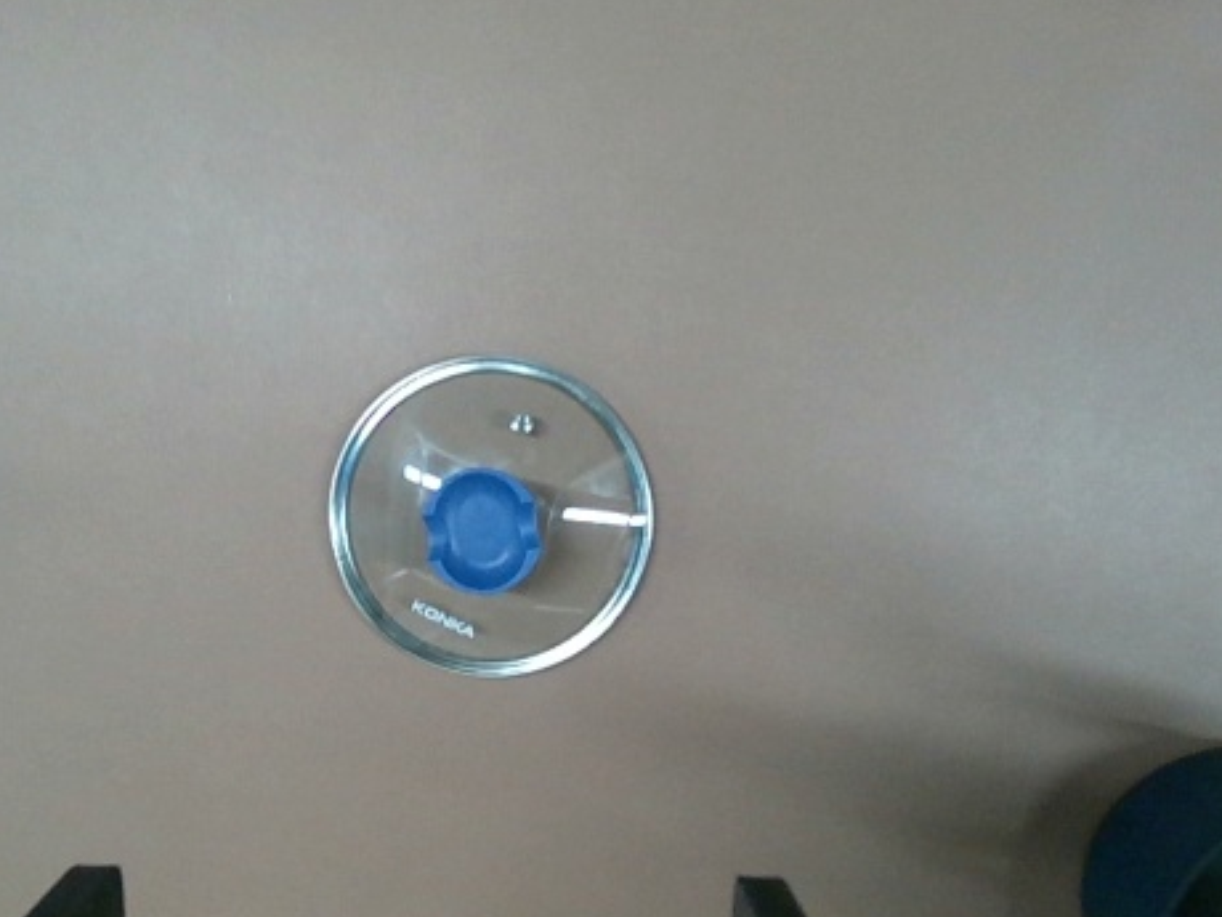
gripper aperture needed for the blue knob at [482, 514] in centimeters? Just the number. 5.3
